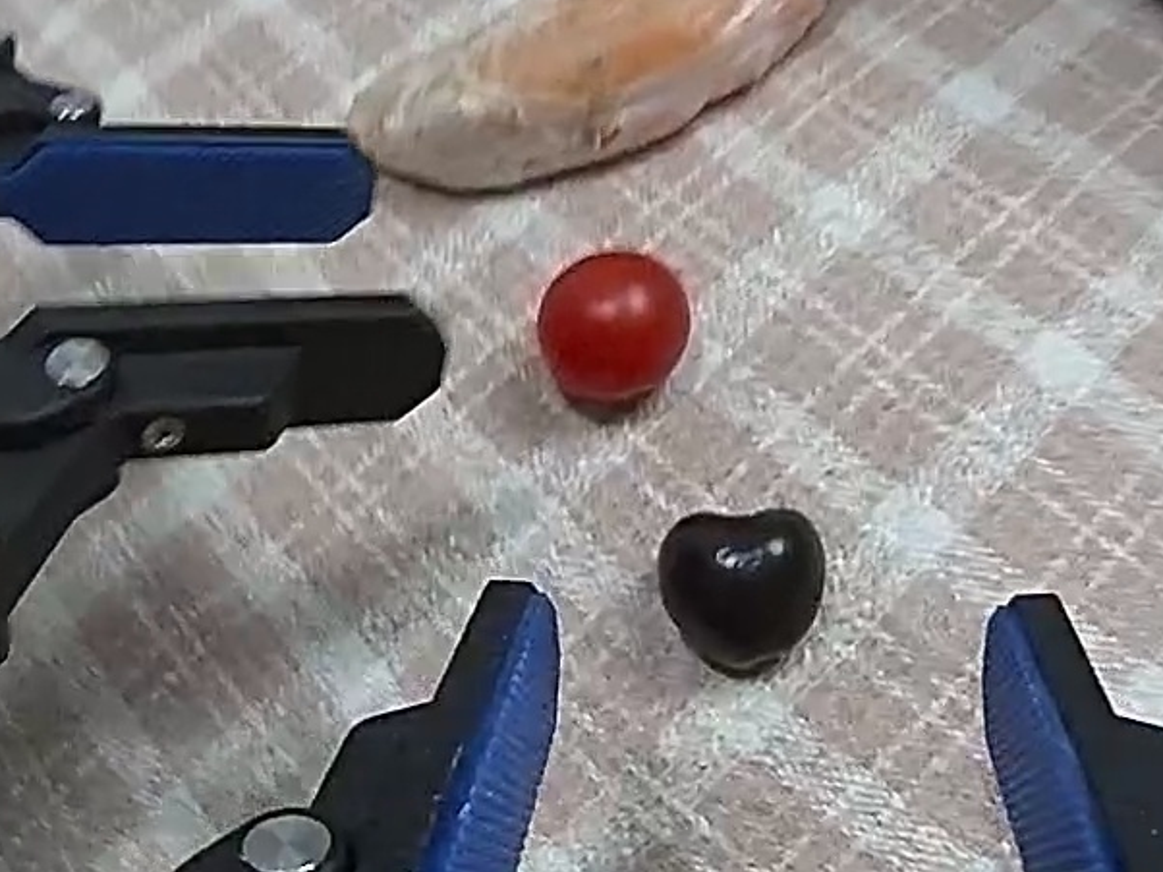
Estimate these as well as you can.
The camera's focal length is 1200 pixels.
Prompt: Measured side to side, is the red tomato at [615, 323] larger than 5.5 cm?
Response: no

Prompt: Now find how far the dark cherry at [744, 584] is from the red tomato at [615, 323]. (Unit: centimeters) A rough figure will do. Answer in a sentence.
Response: I'd say 5 cm.

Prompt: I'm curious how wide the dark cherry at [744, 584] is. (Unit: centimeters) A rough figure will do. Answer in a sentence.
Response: That'd be about 2 cm.

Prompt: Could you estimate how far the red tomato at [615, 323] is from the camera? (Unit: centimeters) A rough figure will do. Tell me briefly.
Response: 19 cm from the camera.

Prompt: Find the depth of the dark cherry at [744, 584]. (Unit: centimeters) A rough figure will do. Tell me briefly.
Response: 16 cm from the camera.

